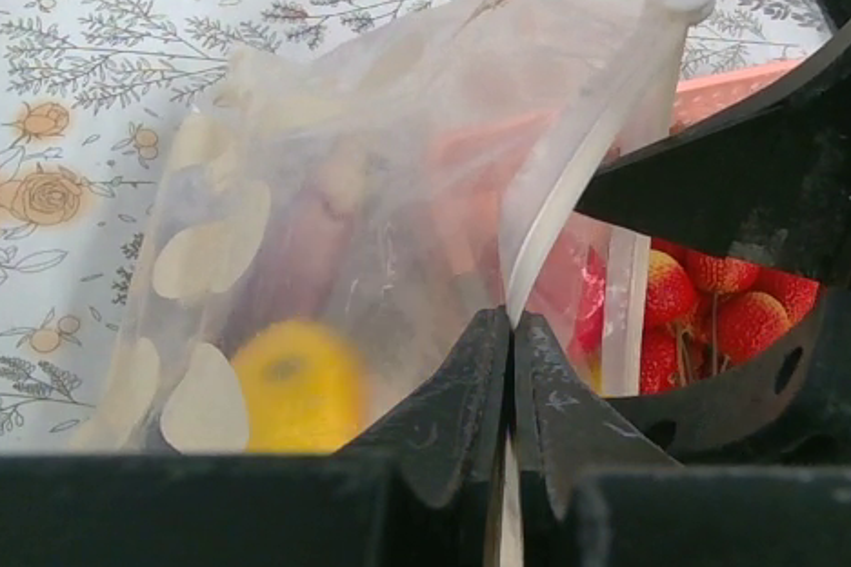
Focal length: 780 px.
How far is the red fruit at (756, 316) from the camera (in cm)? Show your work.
True span ≈ 3.7 cm
Endpoints: (716, 342), (778, 303)
Span in pixels = √((778 - 716)² + (342 - 303)²) = 73 px
Distance from the camera = focal length × true span / span in pixels = 780 × 3.7 / 73 = 39.5 cm
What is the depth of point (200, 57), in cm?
40.9
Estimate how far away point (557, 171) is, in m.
0.17
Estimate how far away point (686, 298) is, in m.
0.38
